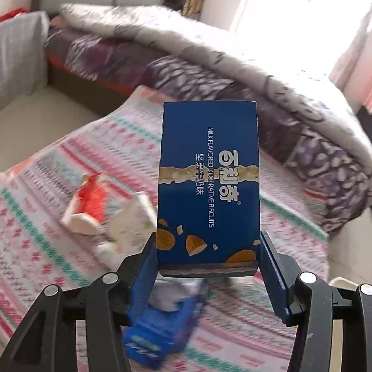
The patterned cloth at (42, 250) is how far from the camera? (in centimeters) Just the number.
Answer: 23.1
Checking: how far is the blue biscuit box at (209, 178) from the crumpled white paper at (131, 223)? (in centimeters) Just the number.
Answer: 21.2
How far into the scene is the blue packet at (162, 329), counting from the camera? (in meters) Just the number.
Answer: 0.198
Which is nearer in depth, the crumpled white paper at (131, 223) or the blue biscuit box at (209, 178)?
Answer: blue biscuit box
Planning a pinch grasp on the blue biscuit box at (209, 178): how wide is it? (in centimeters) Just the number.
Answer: 5.1
